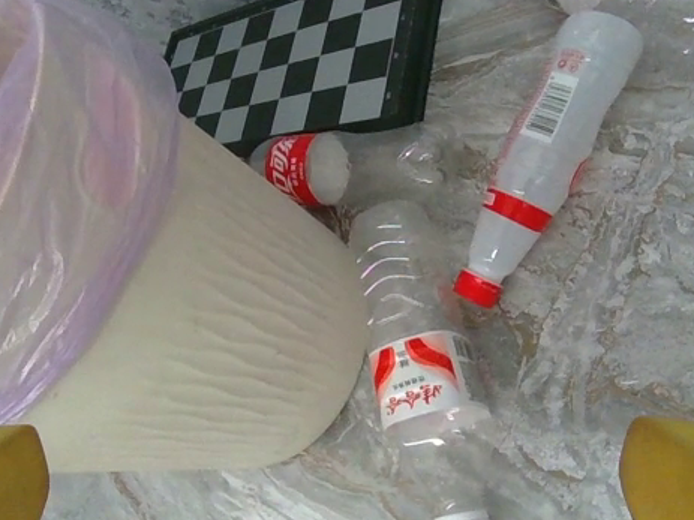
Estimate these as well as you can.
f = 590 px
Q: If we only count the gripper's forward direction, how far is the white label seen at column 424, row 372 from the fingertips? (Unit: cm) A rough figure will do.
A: 21 cm
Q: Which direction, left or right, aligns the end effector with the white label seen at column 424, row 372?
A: right
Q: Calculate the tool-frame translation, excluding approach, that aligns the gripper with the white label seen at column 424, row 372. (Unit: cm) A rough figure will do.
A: 6 cm right, then 16 cm down
